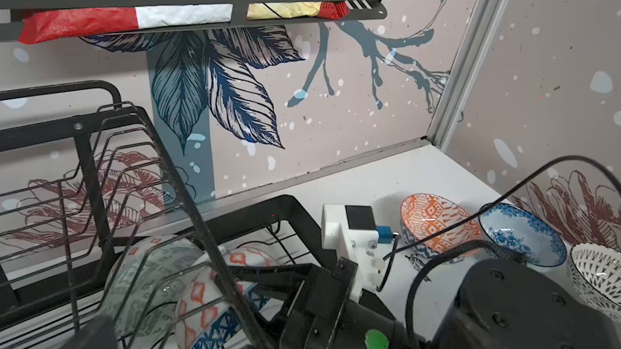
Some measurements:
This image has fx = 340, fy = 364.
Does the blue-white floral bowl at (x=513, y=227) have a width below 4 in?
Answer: yes
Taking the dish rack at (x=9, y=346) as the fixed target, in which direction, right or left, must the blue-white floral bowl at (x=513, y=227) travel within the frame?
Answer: left
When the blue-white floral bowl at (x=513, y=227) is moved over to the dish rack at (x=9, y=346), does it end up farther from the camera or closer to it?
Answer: closer
